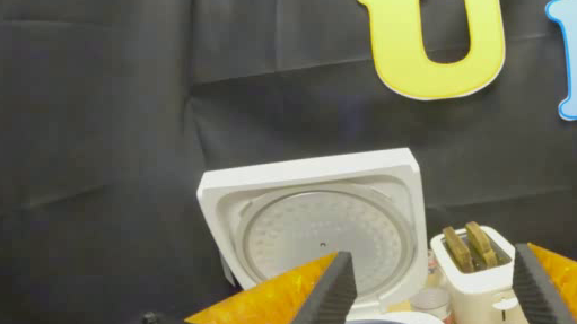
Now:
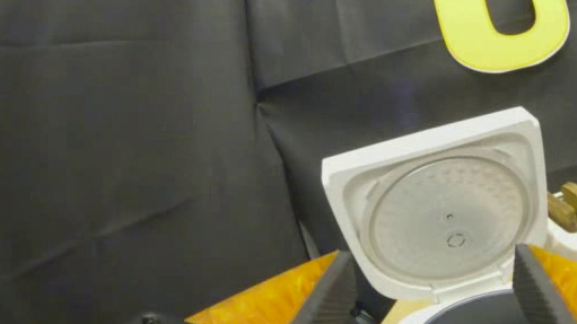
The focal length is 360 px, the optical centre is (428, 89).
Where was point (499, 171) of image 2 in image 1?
[374, 209]
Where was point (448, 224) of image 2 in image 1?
[321, 252]
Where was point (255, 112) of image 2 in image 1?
[185, 106]
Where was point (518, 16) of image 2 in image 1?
[453, 44]
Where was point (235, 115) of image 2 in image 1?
[165, 109]
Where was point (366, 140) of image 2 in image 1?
[281, 150]
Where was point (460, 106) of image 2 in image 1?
[378, 128]
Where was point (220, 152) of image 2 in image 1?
[145, 144]
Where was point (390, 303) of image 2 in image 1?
hidden
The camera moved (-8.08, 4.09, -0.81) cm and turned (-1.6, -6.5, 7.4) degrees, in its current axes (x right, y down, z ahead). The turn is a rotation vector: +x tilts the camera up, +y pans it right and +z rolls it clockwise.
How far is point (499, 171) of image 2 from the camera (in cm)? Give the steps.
Same point in image 1: (374, 209)
Lens distortion: too large to triangulate
Depth ~ 39.6 cm
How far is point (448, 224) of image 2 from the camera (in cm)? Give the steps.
Same point in image 1: (321, 252)
Lens distortion: too large to triangulate
Depth ~ 40.9 cm
